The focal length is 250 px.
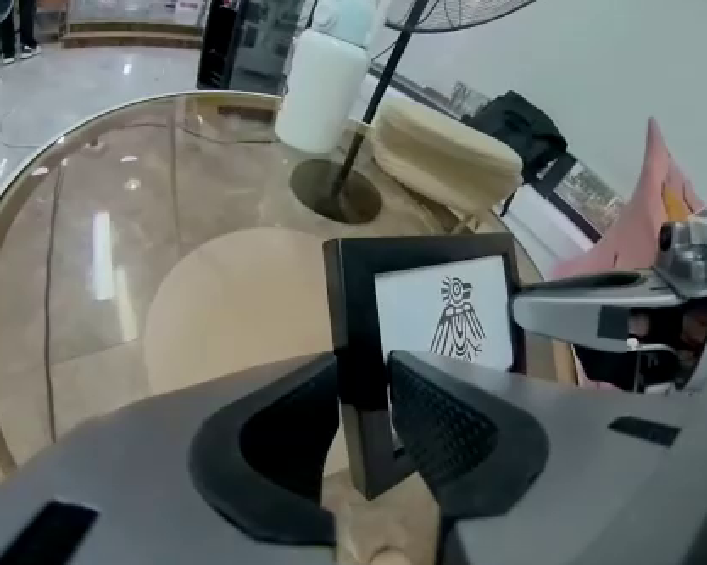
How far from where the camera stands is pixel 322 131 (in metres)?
0.262

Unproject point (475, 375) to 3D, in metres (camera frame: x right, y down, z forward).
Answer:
(0.040, 0.032, 0.081)

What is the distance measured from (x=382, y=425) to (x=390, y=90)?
1714 mm

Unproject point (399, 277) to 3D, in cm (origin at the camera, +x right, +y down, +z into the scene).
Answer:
(2.2, -0.2, 12.1)

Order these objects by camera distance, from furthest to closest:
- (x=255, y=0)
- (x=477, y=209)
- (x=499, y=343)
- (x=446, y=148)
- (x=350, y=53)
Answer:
(x=255, y=0)
(x=477, y=209)
(x=446, y=148)
(x=350, y=53)
(x=499, y=343)

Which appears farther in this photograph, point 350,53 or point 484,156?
point 484,156

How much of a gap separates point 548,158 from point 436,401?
3.888ft

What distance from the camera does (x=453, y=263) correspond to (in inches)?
5.36

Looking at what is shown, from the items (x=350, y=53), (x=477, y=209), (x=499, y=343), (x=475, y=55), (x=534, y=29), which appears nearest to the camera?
(x=499, y=343)

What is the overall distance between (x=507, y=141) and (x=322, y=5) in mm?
974

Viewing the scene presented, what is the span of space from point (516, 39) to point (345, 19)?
129.0 centimetres

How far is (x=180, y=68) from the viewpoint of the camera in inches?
51.47

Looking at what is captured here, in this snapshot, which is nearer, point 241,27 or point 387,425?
point 387,425

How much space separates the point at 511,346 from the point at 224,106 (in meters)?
0.456

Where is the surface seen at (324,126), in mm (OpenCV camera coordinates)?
(-35, -177, 257)

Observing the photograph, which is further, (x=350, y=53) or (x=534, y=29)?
(x=534, y=29)

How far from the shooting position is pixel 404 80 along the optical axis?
1273 mm

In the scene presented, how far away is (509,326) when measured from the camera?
0.159m

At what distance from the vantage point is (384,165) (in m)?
0.314

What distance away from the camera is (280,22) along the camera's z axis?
82.7cm

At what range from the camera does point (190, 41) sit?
1.619 metres

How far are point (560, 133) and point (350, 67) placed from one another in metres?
1.073

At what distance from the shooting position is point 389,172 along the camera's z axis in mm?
315
